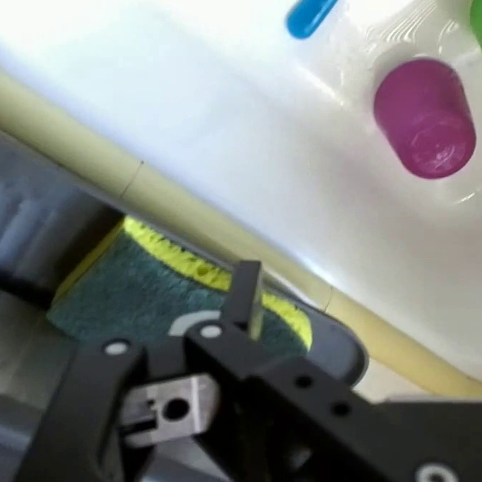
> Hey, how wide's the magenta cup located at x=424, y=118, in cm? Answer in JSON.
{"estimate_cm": 6.5}
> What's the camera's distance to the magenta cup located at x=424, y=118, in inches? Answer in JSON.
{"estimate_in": 14.9}
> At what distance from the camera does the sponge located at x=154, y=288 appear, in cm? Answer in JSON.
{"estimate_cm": 25.0}
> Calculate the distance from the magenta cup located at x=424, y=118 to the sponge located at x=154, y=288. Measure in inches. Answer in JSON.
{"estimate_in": 9.0}
